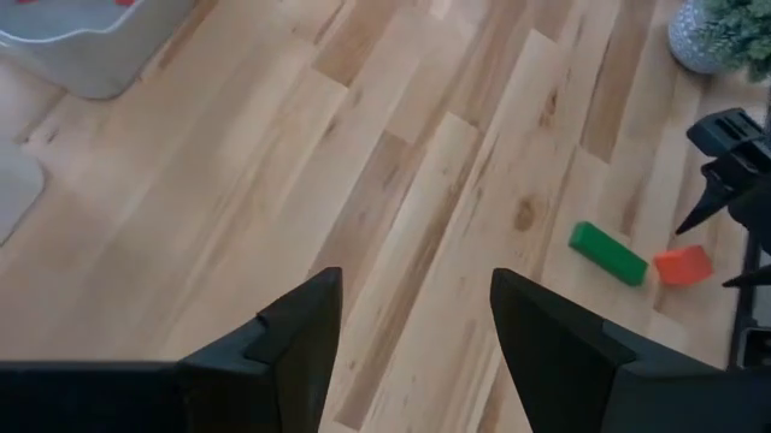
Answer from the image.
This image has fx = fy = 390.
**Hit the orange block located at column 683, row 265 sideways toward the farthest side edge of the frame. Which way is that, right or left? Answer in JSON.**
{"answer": "left"}

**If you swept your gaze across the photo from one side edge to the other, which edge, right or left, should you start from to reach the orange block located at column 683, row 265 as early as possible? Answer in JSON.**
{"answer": "right"}

